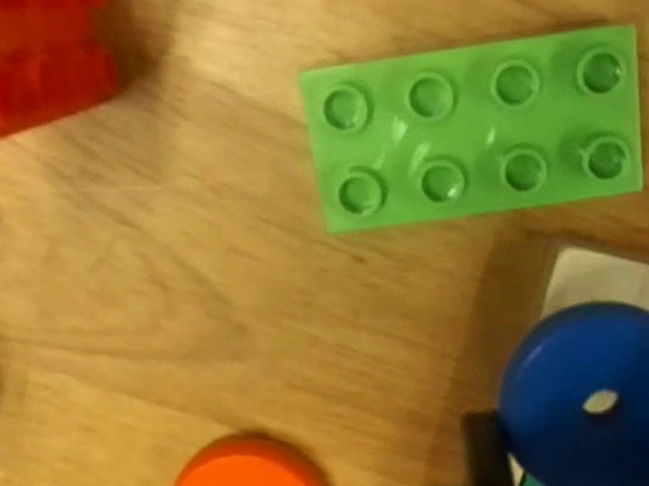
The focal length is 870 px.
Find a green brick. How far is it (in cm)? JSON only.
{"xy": [483, 128], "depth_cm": 16.9}
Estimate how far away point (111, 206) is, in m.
0.193
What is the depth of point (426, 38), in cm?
18.1
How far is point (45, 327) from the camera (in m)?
0.203
